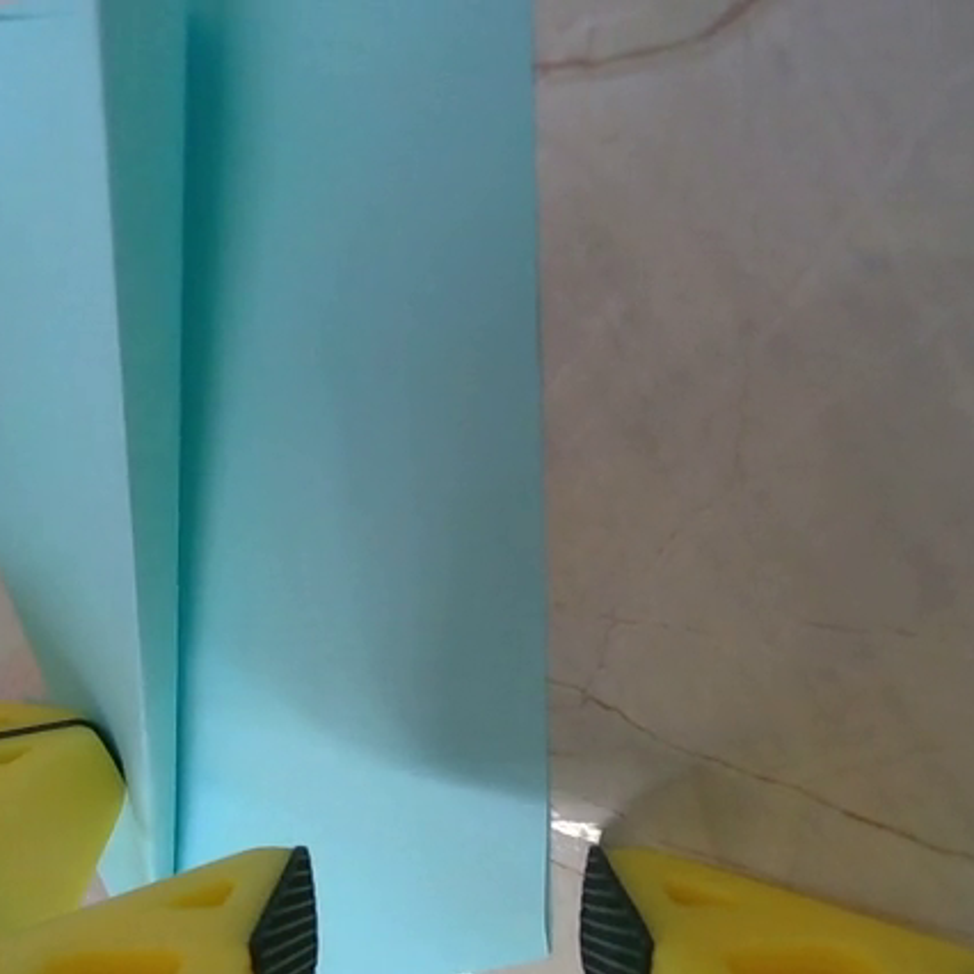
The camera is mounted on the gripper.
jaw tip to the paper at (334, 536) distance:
3.8 centimeters.
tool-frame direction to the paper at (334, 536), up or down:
Up.
